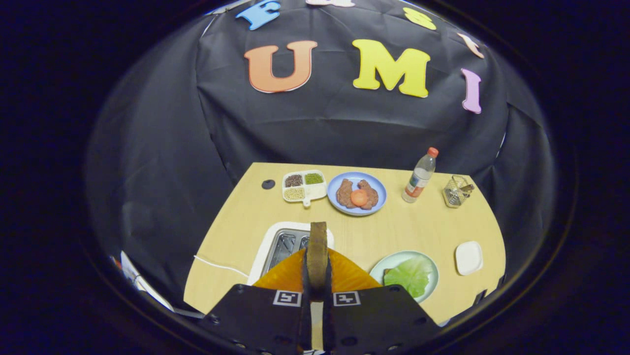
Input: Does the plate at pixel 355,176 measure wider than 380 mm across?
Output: No.
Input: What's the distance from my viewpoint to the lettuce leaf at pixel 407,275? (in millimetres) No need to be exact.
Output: 274 mm.
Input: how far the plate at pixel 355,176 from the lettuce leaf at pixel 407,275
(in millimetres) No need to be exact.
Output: 439 mm.
